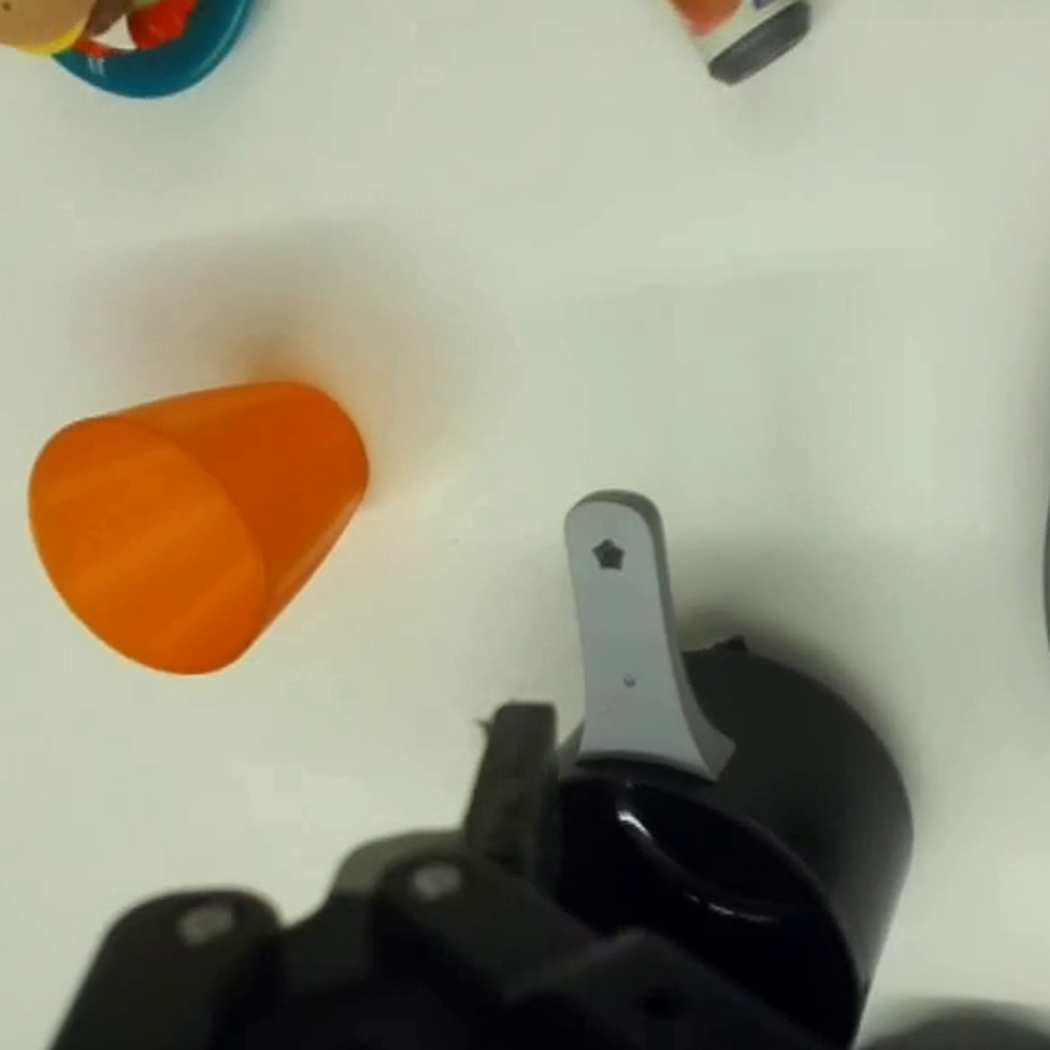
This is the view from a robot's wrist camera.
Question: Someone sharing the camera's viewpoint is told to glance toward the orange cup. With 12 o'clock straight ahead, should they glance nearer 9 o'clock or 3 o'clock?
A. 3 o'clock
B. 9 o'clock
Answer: B.

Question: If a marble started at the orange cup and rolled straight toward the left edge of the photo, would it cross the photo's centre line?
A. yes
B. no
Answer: B.

